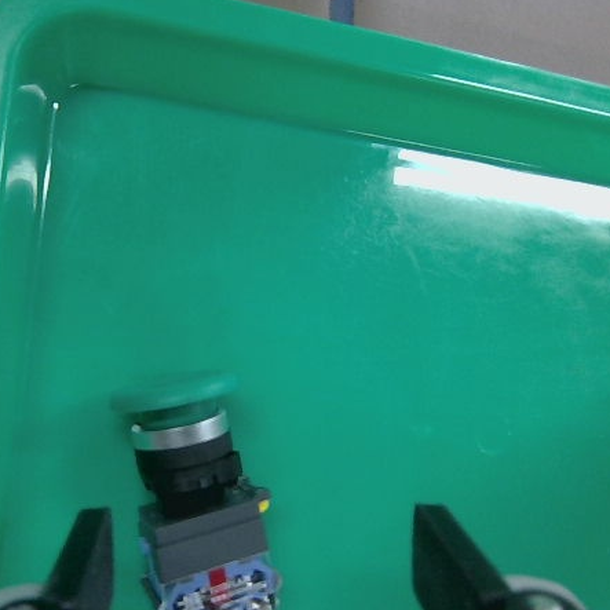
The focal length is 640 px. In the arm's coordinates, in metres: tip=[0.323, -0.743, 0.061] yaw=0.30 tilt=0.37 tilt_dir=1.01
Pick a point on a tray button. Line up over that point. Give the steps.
Tray button: at (190, 489)
Where the gripper would land: (229, 517)
Gap right in the image: about -0.011 m
Gap up in the image: about 0.009 m
Image right, in the arm's axes = (cos(yaw), sin(yaw)) = (cos(0.30), sin(0.30)) = (0.955, 0.296)
Image up, in the arm's axes = (-sin(yaw), cos(yaw)) = (-0.296, 0.955)
Move = gap right * image right + gap up * image up = -0.011 * (0.955, 0.296) + 0.009 * (-0.296, 0.955) = (-0.013, 0.005) m
Goal = tip + move = (0.323, -0.743) + (-0.013, 0.005) = (0.310, -0.738) m
Distance to move = sqrt((-0.013)^2 + 0.005^2) = 0.014 m
Lined up already (within 0.02 m)? 0.014 < 0.02, so yes
